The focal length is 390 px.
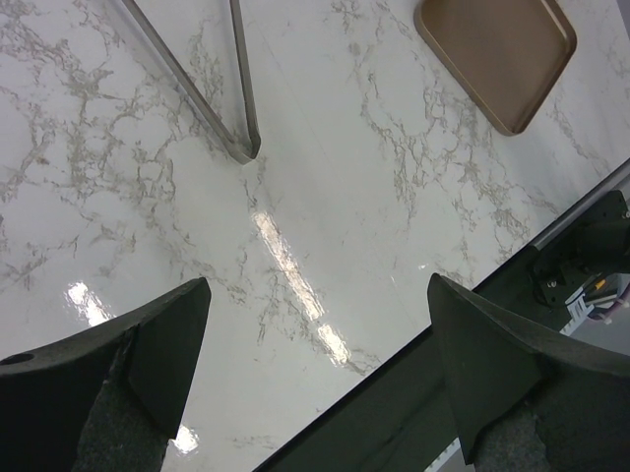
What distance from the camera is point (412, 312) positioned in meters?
0.394

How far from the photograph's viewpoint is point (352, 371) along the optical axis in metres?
0.367

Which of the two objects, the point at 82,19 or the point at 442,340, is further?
the point at 82,19

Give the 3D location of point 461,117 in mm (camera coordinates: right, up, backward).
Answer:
(154, 132, -421)

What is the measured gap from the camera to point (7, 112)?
264 millimetres

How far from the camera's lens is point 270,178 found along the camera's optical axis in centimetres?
33.7

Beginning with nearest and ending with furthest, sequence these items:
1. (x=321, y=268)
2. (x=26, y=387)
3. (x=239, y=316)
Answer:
1. (x=26, y=387)
2. (x=239, y=316)
3. (x=321, y=268)

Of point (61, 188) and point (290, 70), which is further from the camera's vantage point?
point (290, 70)

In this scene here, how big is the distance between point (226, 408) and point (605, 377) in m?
0.315

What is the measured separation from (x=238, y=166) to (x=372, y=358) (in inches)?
8.66

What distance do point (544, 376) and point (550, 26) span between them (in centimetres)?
55.8

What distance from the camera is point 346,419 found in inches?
14.16

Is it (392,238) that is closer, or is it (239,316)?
(239,316)

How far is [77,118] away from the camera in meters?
0.281

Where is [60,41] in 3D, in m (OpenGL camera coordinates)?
(-0.189, 0.142, -0.277)

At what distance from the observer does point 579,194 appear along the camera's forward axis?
0.499 meters

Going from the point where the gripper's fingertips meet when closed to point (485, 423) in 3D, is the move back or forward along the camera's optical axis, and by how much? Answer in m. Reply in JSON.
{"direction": "back", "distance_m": 0.051}

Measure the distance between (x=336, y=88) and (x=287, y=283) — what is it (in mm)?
188

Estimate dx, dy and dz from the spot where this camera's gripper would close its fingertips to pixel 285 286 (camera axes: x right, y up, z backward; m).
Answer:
(-0.029, -0.025, -0.192)

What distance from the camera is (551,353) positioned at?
0.249 feet

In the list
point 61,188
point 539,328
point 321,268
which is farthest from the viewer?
point 321,268

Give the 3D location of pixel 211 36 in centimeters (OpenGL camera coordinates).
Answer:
(-9.1, 16.7, -31.9)

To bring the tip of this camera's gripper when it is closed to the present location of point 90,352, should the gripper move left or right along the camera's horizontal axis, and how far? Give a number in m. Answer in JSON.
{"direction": "left", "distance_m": 0.045}

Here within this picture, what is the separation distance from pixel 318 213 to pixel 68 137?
0.668 feet

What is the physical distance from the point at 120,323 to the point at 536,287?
474 millimetres

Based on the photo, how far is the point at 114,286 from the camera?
28.9cm

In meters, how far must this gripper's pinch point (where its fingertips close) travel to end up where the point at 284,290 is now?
0.197
